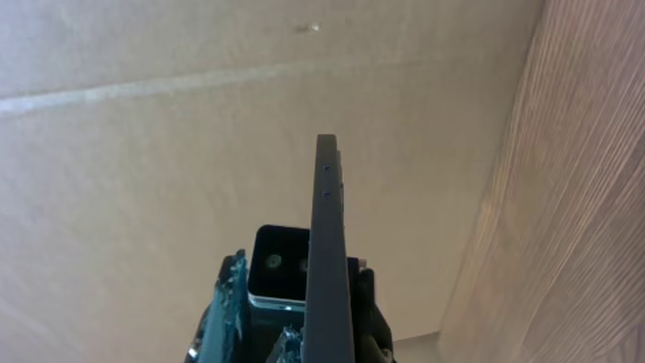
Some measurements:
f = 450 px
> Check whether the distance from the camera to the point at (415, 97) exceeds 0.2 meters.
Yes
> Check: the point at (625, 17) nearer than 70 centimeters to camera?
Yes
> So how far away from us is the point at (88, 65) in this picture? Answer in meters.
Around 0.393 meters
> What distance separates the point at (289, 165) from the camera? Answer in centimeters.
Around 51.4 centimeters
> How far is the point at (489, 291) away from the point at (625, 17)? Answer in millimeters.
Around 434 millimeters
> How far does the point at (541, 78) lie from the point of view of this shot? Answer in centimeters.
Around 43.9 centimeters
